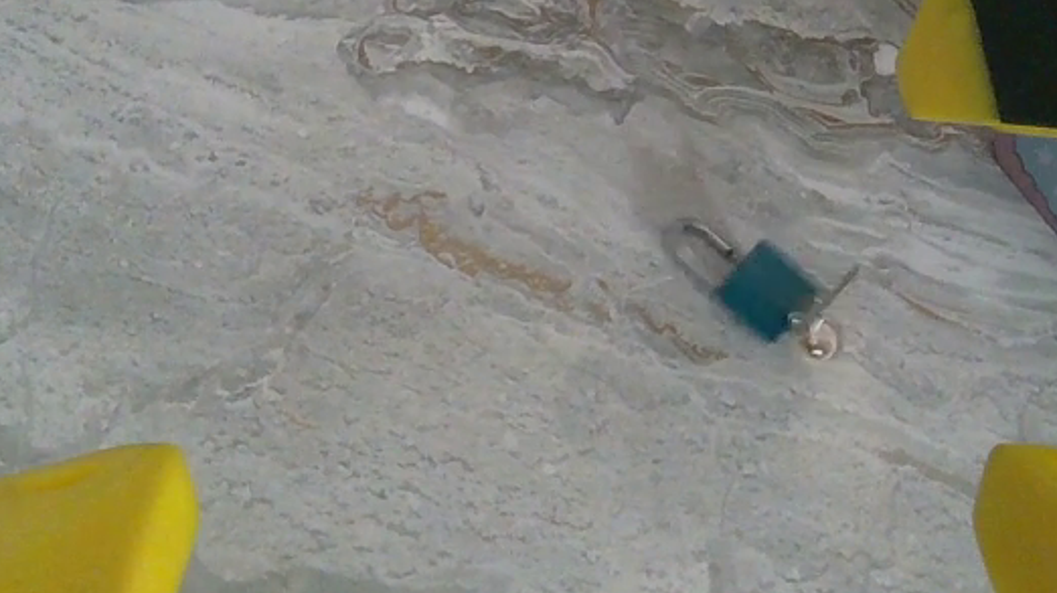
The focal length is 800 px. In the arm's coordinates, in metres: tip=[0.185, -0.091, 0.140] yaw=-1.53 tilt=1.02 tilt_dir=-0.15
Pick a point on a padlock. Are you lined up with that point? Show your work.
Padlock: at (762, 290)
Going straight down, the gripper lands at: (423, 572)
Gap right in the image: about 0.095 m
Gap up in the image: about 0.081 m
Image right, in the arm's axes = (cos(yaw), sin(yaw)) = (cos(-1.53), sin(-1.53)) = (0.041, -0.999)
Image up, in the arm's axes = (-sin(yaw), cos(yaw)) = (0.999, 0.041)
Move = gap right * image right + gap up * image up = 0.095 * (0.041, -0.999) + 0.081 * (0.999, 0.041) = (0.085, -0.092) m
New position = tip + move = (0.185, -0.091) + (0.085, -0.092) = (0.270, -0.183) m
Distance to move = sqrt(0.085^2 + (-0.092)^2) = 0.125 m
Lined up (within 0.02 m)? 0.125 >= 0.02, so no
